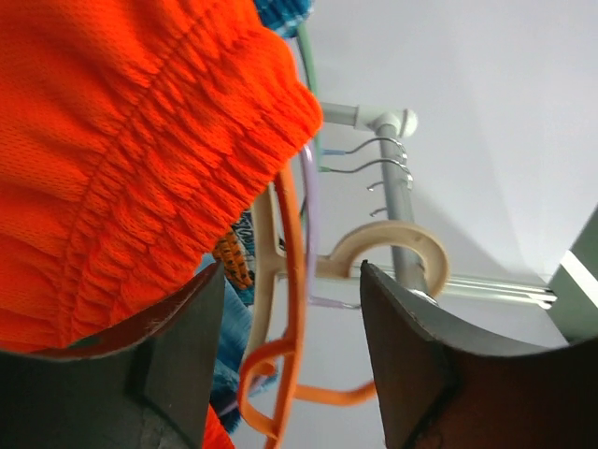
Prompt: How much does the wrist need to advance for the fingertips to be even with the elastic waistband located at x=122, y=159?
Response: roughly 13 mm

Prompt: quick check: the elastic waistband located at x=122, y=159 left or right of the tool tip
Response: left

